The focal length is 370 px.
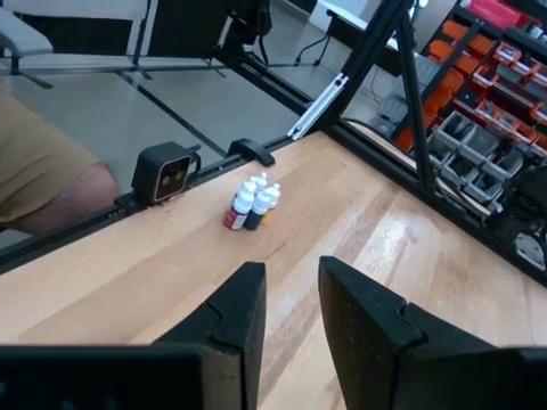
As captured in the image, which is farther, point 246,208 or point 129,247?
point 246,208

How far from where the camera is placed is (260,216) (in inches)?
14.92

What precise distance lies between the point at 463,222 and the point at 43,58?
2177 mm

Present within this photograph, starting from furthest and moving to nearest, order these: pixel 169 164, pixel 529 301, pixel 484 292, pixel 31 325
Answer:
pixel 529 301 → pixel 484 292 → pixel 169 164 → pixel 31 325

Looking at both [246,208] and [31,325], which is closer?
[31,325]

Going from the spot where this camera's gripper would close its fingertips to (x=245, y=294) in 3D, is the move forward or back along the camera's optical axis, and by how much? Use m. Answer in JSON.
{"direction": "back", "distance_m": 0.031}

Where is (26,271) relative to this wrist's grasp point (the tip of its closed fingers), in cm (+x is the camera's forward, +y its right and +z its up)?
(13.5, -17.5, -2.7)

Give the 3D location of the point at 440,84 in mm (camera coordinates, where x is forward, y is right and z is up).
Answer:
(2314, 1024, 740)

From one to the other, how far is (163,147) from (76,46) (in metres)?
2.168

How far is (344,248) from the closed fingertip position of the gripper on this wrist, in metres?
0.343

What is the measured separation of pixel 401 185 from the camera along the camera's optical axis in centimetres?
66.7

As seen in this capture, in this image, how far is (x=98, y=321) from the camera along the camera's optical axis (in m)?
0.243

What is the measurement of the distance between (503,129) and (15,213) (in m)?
2.138

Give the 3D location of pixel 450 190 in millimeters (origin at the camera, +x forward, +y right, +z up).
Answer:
(741, 347, 28)

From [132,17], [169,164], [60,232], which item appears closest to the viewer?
[60,232]

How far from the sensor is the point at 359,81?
0.655 metres

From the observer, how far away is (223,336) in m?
0.061

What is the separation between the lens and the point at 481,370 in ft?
0.138

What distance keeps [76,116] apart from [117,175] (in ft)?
1.486

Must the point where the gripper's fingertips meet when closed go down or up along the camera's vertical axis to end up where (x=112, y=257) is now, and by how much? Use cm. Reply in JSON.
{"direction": "down", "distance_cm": 2.3}

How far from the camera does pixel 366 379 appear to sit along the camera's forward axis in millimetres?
73

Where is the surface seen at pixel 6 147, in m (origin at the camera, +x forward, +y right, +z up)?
(0.407, -0.306, 0.066)

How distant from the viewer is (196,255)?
32.8 cm

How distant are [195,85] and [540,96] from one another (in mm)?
2061

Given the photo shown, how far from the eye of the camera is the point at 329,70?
413.7 cm

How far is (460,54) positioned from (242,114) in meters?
1.410

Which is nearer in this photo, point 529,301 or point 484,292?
point 484,292
